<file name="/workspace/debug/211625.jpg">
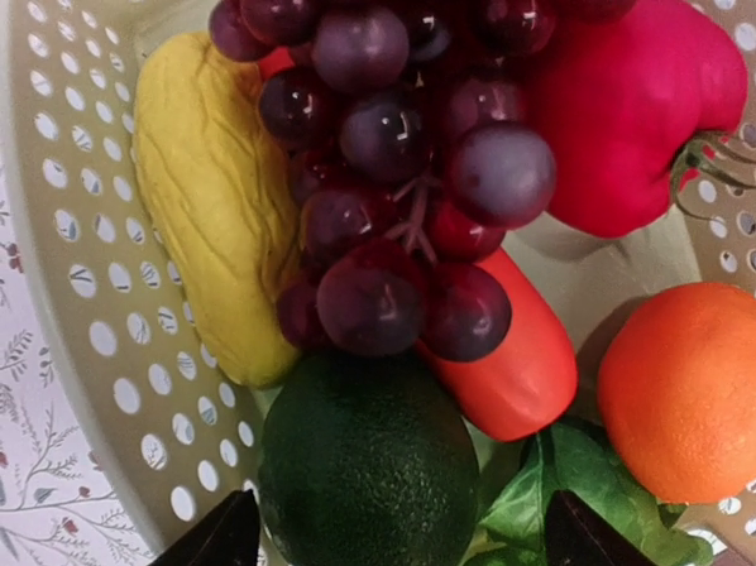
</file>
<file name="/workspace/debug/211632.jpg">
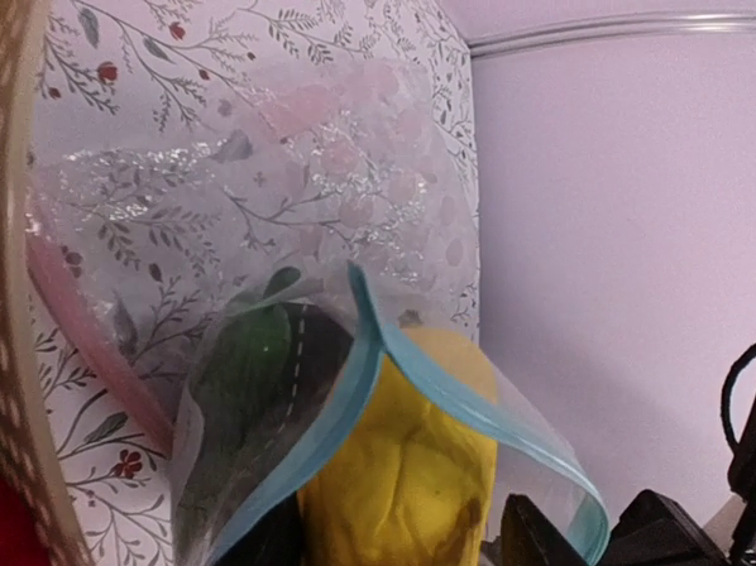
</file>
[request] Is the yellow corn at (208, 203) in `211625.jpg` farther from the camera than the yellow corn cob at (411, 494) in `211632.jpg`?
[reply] Yes
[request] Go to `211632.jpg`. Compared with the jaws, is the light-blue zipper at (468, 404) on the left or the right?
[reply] Right
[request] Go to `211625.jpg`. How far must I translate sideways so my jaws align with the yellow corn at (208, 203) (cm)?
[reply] Left by 5 centimetres
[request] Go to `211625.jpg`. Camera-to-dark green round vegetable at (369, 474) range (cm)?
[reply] ~10 centimetres
